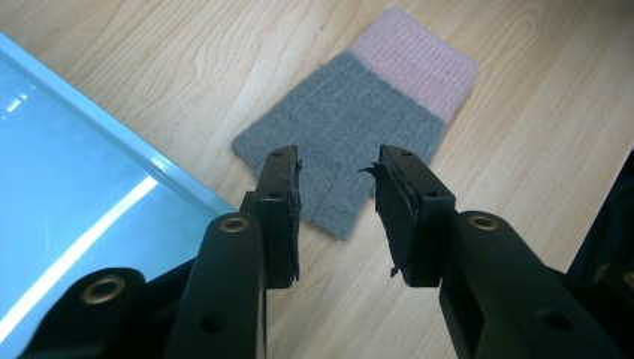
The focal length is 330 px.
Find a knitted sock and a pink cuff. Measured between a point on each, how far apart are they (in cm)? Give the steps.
Knitted sock: pixel (382, 97), depth ≈ 21.5 cm
Pink cuff: pixel (425, 69), depth ≈ 22.0 cm
Difference across the image ≈ 3.7 cm
Depth difference = 22.0 − 21.5 = 0.5 cm
Straight-line distance = √(difference across the image² + depth difference²) = √(3.7² + 0.5²) = 3.7 cm
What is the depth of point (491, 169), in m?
0.223
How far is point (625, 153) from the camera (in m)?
0.237
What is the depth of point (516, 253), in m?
0.064
